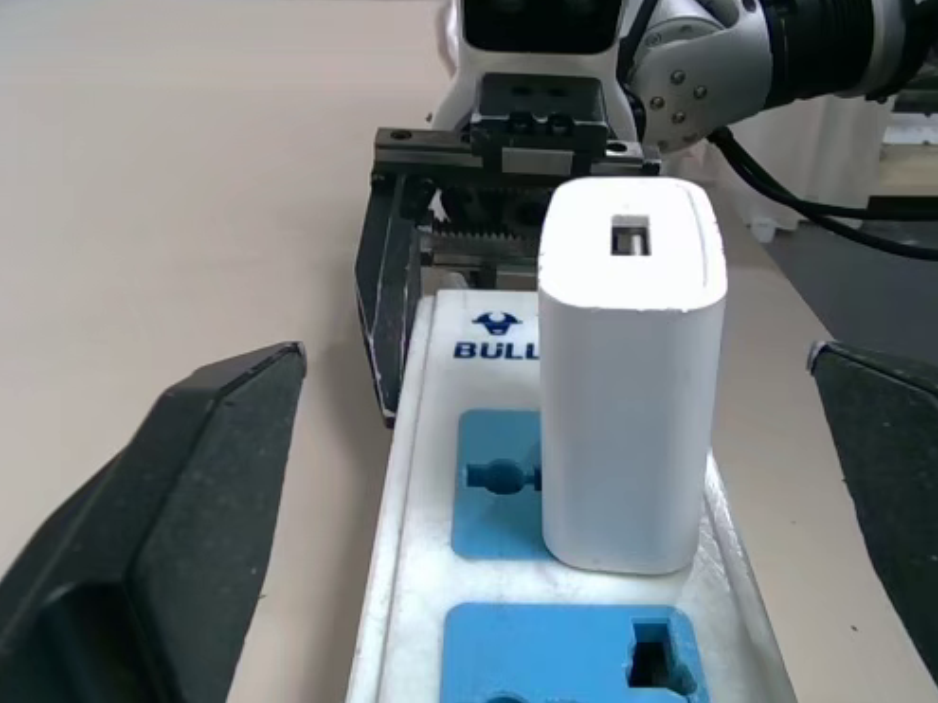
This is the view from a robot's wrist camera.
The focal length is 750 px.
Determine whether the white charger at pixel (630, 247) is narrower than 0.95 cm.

no

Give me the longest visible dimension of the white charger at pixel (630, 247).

Around 5.9 cm long.

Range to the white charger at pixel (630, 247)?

The depth is 10.3 cm.

